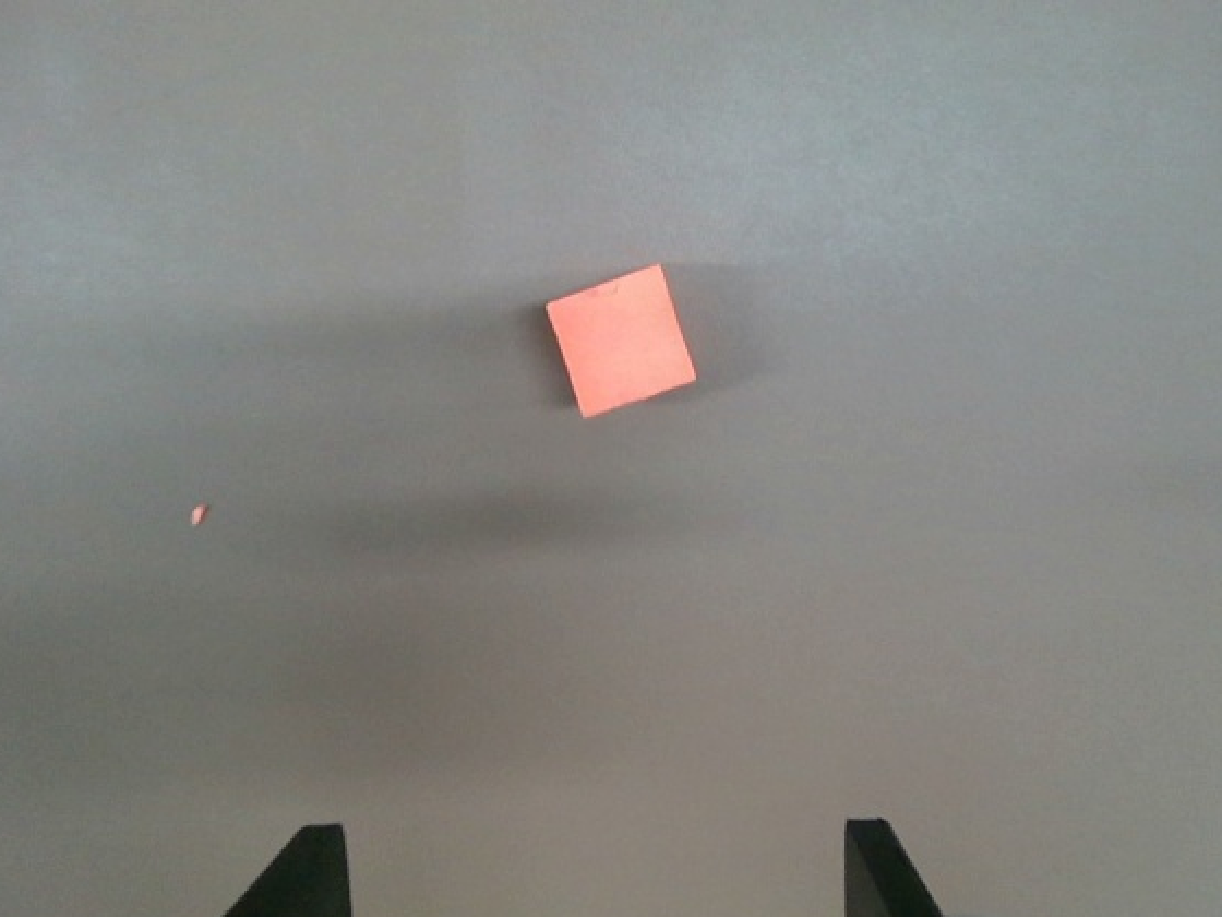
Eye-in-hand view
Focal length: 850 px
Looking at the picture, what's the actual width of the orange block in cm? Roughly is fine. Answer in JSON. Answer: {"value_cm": 6}
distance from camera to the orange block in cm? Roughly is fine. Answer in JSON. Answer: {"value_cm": 44}
